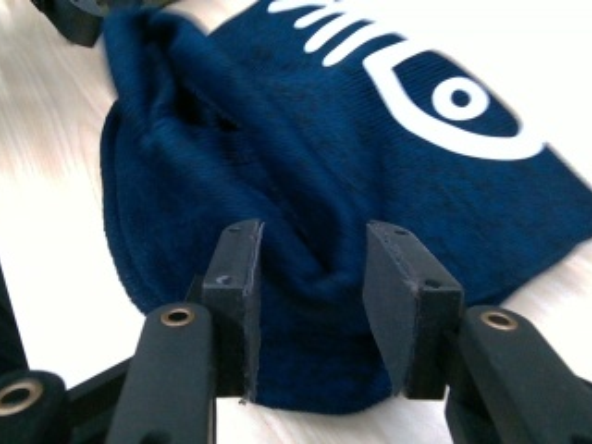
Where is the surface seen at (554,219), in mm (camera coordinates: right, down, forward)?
(95, -1, 154)

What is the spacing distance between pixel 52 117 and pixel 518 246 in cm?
27.8

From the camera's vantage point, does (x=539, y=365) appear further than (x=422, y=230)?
No

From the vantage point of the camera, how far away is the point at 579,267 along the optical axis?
0.179 m

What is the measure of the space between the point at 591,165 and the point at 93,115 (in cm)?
28.7

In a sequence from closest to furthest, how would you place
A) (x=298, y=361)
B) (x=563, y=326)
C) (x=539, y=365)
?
(x=539, y=365) → (x=298, y=361) → (x=563, y=326)

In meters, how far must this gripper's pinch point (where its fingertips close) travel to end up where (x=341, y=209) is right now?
0.023

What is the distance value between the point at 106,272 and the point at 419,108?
15.9cm

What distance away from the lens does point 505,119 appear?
162mm

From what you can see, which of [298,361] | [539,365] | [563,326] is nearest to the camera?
[539,365]

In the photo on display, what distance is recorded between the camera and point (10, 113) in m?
0.265

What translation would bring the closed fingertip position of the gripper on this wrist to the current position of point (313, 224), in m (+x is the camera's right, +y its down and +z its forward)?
(0.003, -0.006, 0.017)

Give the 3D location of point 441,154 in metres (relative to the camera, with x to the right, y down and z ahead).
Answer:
(0.056, -0.026, 0.158)

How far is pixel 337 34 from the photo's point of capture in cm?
18.2

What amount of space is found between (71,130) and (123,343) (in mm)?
154

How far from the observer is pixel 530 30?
27.1 centimetres

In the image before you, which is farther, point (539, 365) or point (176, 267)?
point (176, 267)

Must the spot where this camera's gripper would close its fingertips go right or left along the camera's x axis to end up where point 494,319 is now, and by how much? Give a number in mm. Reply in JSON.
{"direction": "right", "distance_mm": 32}

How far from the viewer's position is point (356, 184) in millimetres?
147

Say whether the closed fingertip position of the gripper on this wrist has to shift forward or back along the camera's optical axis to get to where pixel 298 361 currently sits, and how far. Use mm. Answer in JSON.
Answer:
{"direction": "forward", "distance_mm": 31}

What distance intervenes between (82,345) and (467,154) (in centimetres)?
17.8

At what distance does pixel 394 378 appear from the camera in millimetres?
82

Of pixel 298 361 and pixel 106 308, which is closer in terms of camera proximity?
pixel 298 361

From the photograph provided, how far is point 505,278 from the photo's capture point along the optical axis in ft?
0.474

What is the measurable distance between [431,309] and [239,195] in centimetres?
7.8

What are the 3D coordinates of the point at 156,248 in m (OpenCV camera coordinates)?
(-0.058, 0.011, 0.164)

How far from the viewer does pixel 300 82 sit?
6.70 inches
